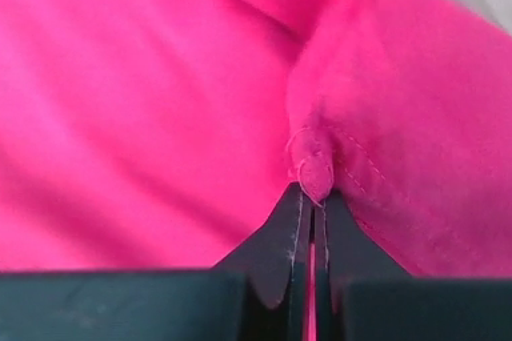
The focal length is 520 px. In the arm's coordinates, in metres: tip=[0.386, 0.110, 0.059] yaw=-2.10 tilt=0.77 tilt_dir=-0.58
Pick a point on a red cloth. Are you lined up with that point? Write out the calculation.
Red cloth: at (96, 15)
Where the gripper would land if it went straight down: (309, 171)
Error right in the image ≈ -0.075 m
Error up in the image ≈ 0.055 m
Image right, in the arm's axes = (cos(yaw), sin(yaw)) = (cos(-2.10), sin(-2.10)) = (-0.505, -0.863)
Image up, in the arm's axes = (-sin(yaw), cos(yaw)) = (0.863, -0.505)
Move = error right × image right + error up × image up = -0.075 × (-0.505, -0.863) + 0.055 × (0.863, -0.505) = (0.085, 0.037) m
Goal = tip + move = (0.386, 0.110) + (0.085, 0.037) = (0.471, 0.147) m
Distance to move = √(0.085² + 0.037²) = 0.093 m
Lined up (within 0.02 m)? 0.093 ≥ 0.02, so no
